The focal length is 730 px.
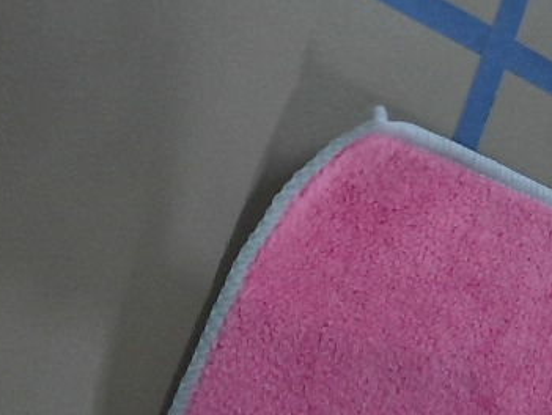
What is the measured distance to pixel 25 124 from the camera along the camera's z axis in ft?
0.600

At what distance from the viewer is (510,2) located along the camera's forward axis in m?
0.233

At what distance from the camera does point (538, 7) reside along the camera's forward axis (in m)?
0.238

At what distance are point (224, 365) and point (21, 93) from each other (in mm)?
92

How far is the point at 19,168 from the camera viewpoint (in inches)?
7.24

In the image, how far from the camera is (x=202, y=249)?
20.5 centimetres

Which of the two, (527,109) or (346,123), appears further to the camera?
(527,109)

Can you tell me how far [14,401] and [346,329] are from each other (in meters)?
0.095

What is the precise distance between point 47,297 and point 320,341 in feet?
0.261

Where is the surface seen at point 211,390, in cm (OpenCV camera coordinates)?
(-1.8, 5.1, 20.9)

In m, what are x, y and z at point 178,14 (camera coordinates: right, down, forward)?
(-0.026, -0.052, 0.194)

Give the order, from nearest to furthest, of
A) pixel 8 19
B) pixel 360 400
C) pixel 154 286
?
pixel 8 19 → pixel 154 286 → pixel 360 400

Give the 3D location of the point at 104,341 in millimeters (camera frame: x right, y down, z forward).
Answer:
(-46, 36, 198)

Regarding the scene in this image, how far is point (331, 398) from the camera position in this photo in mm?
224

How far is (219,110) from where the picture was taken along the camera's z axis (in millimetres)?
202

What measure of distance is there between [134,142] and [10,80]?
3.4 centimetres

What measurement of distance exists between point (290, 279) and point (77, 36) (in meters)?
0.090

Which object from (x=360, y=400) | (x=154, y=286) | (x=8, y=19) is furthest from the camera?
(x=360, y=400)

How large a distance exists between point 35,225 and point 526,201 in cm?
15.5

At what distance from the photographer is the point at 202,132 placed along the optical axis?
200 mm

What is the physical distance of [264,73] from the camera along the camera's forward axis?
205mm

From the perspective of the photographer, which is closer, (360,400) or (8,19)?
(8,19)

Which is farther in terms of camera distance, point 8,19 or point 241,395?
point 241,395
